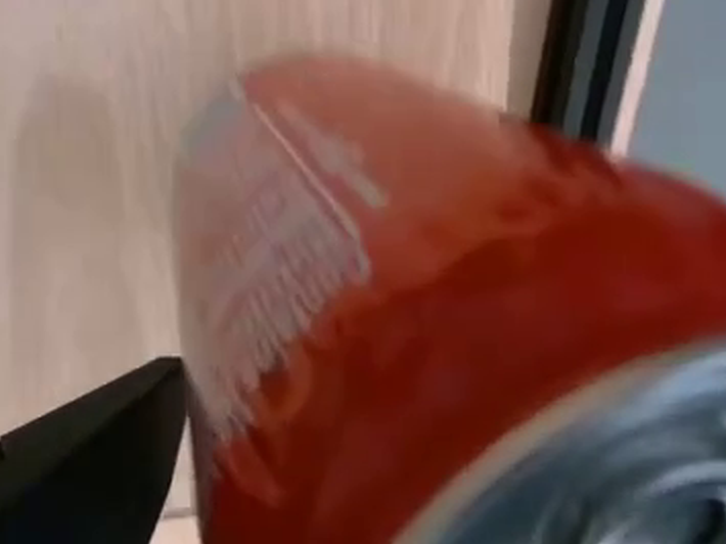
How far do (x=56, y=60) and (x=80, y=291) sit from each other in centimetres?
5.2

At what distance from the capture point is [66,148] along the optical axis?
141 millimetres

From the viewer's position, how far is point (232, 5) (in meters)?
0.138

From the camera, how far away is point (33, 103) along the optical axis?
135mm

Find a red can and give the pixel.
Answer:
(491, 305)

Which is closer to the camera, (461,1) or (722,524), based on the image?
(722,524)

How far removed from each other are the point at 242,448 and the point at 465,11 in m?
0.116

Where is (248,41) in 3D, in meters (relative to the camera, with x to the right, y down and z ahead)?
(-0.025, -0.050, 0.142)

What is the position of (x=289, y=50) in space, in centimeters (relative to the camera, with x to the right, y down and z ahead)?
(-1.6, -4.9, 14.5)

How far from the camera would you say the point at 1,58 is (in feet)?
0.428

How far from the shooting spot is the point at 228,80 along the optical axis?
14.4cm

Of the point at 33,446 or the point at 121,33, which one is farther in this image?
the point at 121,33

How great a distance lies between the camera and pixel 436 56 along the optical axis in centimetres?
15.5

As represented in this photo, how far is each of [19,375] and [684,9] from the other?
3.534 ft

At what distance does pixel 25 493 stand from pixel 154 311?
98mm

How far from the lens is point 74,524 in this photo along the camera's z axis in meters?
0.075

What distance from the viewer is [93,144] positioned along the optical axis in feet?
0.465

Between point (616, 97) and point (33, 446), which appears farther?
point (616, 97)
